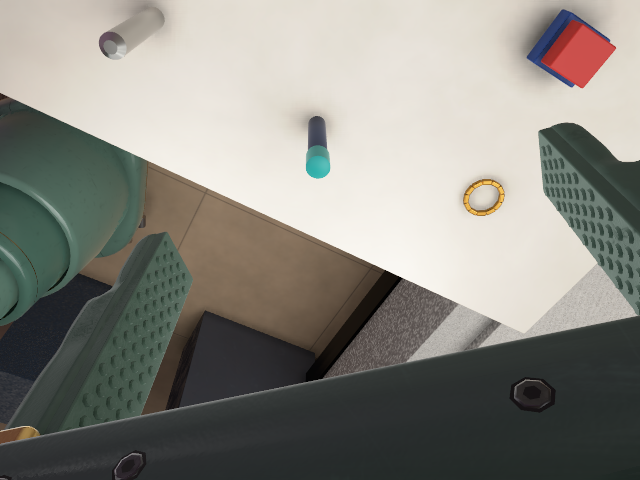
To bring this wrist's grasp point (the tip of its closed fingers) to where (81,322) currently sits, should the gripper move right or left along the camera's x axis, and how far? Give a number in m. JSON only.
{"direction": "left", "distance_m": 0.067}

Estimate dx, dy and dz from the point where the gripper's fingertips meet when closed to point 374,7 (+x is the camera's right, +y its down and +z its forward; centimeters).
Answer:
(5.2, -25.1, 41.3)

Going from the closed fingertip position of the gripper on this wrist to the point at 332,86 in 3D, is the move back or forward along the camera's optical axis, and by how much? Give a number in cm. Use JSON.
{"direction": "forward", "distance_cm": 46.0}

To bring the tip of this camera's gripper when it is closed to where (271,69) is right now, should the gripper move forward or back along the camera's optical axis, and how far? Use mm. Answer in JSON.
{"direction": "forward", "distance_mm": 448}

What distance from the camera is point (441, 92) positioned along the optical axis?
618mm

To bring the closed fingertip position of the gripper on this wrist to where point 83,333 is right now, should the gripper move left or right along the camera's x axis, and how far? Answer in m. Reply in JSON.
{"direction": "left", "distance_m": 0.065}

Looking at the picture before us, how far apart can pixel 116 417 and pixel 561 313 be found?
1198 millimetres

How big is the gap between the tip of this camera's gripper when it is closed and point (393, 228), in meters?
0.579

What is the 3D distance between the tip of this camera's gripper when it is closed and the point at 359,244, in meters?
0.587

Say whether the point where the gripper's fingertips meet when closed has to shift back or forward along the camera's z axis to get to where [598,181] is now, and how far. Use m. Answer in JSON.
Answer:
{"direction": "back", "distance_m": 0.044}

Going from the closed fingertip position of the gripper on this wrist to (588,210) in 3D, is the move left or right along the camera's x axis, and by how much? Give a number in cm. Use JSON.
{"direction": "right", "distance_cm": 5.1}

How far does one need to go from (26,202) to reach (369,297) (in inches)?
39.04

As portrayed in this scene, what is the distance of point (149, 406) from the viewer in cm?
209.0

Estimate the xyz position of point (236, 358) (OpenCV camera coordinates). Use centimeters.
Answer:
(-28.2, 40.0, 171.2)

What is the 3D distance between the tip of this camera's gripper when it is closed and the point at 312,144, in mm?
418

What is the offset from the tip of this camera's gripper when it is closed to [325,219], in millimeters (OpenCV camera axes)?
(-1, -20, 561)

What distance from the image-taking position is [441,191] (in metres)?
0.692

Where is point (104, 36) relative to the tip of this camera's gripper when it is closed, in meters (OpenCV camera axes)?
(-0.197, -0.170, 0.292)

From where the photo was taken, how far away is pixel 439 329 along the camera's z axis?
1207 mm

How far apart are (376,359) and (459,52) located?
987 millimetres
